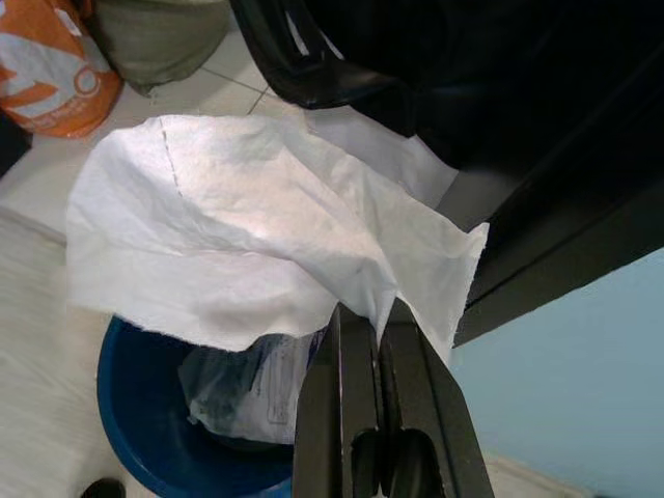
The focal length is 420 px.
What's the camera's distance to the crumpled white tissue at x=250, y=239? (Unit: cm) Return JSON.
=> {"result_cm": 10.6}
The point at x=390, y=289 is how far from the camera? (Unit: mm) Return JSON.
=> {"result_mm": 85}
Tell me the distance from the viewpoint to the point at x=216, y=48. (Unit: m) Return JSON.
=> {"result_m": 1.045}
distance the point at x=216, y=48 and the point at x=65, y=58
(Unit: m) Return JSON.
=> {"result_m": 0.366}
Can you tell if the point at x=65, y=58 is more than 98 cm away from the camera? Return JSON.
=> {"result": false}
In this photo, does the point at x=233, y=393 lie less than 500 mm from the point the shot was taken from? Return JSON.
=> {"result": false}
